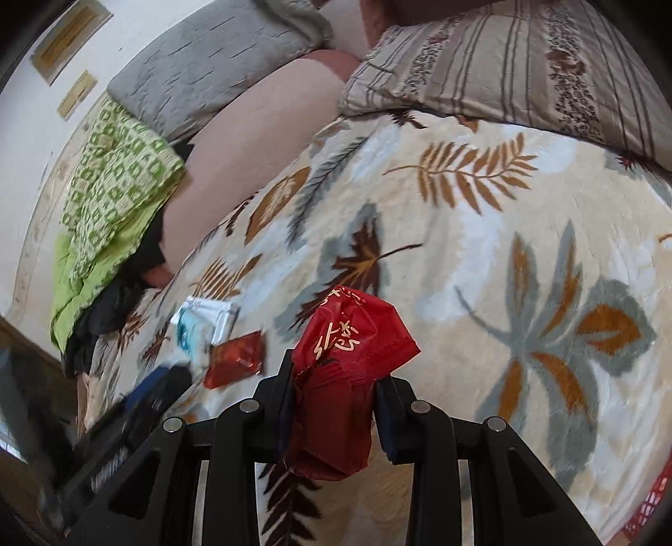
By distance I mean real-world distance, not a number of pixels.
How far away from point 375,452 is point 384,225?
189 mm

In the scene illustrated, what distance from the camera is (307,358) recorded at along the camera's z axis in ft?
0.329

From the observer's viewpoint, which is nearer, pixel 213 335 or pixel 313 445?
pixel 313 445

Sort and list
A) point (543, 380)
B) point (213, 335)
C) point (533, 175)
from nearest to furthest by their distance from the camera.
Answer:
point (543, 380)
point (533, 175)
point (213, 335)

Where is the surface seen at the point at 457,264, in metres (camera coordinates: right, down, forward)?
(0.091, -0.019, 0.171)

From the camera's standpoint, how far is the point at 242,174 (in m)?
0.498

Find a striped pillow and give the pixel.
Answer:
[524, 67]

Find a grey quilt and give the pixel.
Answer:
[209,63]

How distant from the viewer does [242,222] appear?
1.408 feet

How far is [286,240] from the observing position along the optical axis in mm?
312

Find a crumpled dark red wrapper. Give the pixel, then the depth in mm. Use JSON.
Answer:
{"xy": [348, 360], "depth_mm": 96}

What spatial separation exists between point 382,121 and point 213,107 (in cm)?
43.0

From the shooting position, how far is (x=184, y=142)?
0.476 meters

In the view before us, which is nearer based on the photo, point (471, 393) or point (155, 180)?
point (471, 393)

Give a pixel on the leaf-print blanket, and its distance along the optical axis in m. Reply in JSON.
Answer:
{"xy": [482, 234], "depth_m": 0.169}

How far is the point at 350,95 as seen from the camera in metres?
0.415

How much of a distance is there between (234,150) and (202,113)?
0.170 meters

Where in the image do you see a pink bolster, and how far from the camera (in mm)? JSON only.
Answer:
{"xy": [269, 125], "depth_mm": 470}

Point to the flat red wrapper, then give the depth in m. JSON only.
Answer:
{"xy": [237, 358], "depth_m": 0.224}

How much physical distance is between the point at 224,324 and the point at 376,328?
0.689 feet

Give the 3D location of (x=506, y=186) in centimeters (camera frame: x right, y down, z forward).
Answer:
(15.4, -9.2, 17.6)

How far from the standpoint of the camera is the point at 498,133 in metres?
0.215

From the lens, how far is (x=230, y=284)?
32.8 centimetres
